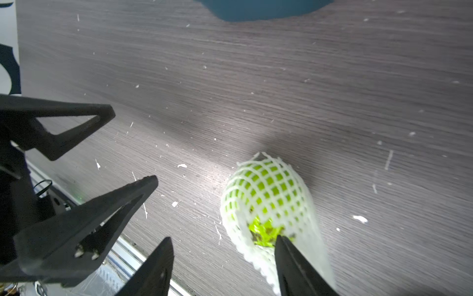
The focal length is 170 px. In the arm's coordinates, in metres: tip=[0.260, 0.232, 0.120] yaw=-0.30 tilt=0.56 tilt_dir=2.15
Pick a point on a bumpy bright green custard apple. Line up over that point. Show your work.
Bumpy bright green custard apple: at (266, 207)
Spot straight below the gripper: (250, 213)
Gap right in the image ~ 0.011 m
Gap up in the image ~ 0.005 m
Image right, in the arm's axes = (cos(yaw), sin(yaw)) = (cos(-0.30), sin(-0.30)) = (0.955, -0.296)
Image up, in the arm's axes = (-sin(yaw), cos(yaw)) = (0.296, 0.955)
Move = gap right * image right + gap up * image up = 0.011 * (0.955, -0.296) + 0.005 * (0.296, 0.955) = (0.012, 0.002) m
New position = tip + move = (0.260, 0.232) + (0.012, 0.002) = (0.272, 0.234) m
Length of the move = sqrt(0.012**2 + 0.002**2) = 0.012 m
Already lined up (within 0.02 m)? 0.012 < 0.02, so yes
